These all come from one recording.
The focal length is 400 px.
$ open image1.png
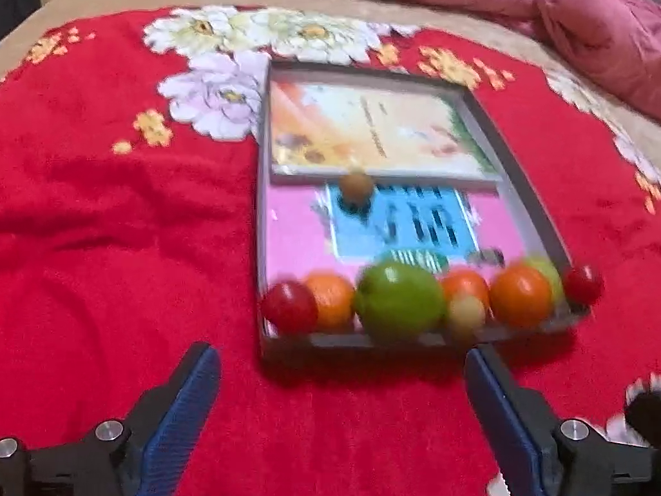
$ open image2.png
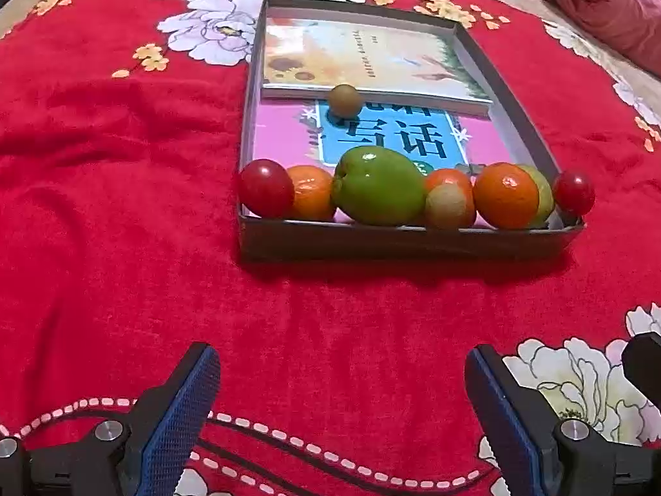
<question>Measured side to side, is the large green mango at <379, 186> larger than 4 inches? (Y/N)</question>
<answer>N</answer>
